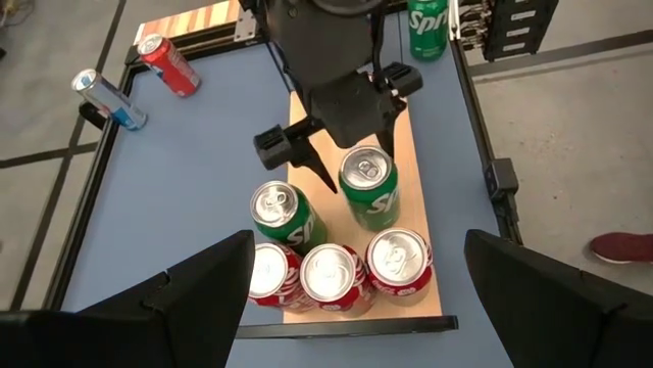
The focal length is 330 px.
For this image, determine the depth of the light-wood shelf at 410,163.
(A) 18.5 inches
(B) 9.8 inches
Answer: (A)
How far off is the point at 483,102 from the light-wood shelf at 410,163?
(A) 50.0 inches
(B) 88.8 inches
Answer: (A)
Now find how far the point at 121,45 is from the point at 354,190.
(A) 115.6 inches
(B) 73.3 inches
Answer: (A)
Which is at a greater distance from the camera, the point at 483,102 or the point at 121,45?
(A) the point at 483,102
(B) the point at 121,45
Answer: (B)
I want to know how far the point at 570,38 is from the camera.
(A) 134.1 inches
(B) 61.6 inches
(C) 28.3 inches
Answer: (B)
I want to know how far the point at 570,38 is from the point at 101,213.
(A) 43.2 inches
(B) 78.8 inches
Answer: (B)
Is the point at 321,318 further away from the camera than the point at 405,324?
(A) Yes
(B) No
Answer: (A)
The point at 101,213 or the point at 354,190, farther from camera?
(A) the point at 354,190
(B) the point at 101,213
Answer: (B)
